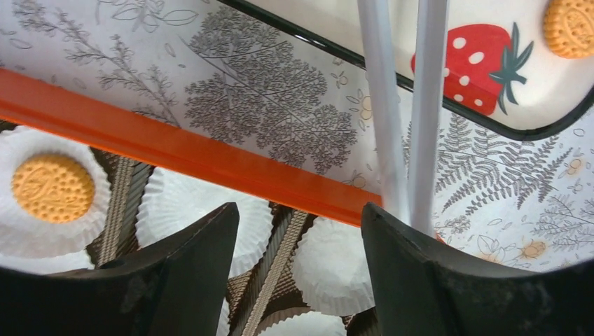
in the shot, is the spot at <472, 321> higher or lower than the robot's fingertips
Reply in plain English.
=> In the shot, the spot at <472, 321> appears lower than the robot's fingertips.
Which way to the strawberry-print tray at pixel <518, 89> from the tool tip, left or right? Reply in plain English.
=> To center on the strawberry-print tray at pixel <518, 89>, the arm must translate right.
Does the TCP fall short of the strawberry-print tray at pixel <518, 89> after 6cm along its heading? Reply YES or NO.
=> YES.
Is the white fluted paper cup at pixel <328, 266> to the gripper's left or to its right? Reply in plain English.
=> The lateral correction needed for the white fluted paper cup at pixel <328, 266> is to the right.
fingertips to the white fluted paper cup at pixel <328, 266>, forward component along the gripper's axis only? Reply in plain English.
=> In the pointing direction, the distance still to close between the jaws and the white fluted paper cup at pixel <328, 266> is 1.8cm.
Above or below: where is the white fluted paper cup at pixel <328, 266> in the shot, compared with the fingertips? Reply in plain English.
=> The white fluted paper cup at pixel <328, 266> appears below the fingertips in the shot.
